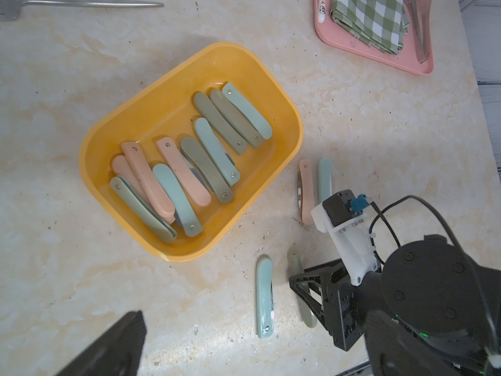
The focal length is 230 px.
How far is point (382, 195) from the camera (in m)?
0.428
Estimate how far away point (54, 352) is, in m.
0.237
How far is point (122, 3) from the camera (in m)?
0.316
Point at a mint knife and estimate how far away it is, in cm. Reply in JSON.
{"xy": [325, 179], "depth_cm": 38.0}
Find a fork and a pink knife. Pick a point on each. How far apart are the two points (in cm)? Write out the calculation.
Fork: pixel (52, 2), depth ~ 28.4 cm
Pink knife: pixel (305, 191), depth ~ 36.4 cm
Offset across the image ~ 39.6 cm
Depth offset = 36.4 - 28.4 = 8.0 cm
Distance = sqrt(offset across the image**2 + depth offset**2) = sqrt(39.6**2 + 8.0**2) = 40.4 cm
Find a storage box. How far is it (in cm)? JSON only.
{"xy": [160, 117], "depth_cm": 30.2}
